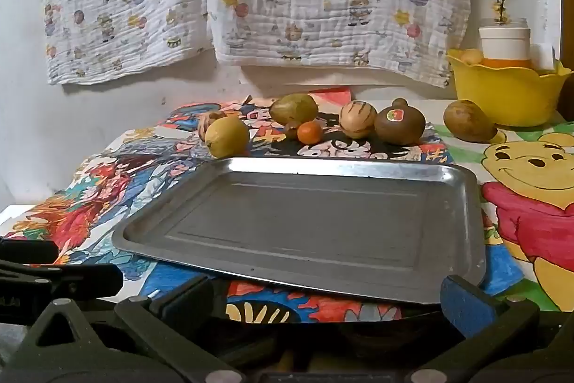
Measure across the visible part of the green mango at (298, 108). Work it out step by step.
True size ≈ 7.4 cm
Endpoints: (269, 111), (317, 107)
Apparent size = √((317 − 269)² + (111 − 107)²) = 48 px
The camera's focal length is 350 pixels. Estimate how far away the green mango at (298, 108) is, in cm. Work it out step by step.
Distance = focal length × true size / apparent size = 350 × 7.4 / 48 = 54.0 cm
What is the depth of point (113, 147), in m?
0.50
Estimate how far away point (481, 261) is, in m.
0.21
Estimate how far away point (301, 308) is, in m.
0.21
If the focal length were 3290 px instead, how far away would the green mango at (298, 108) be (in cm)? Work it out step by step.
Distance = focal length × true size / apparent size = 3290 × 7.4 / 48 = 507.2 cm
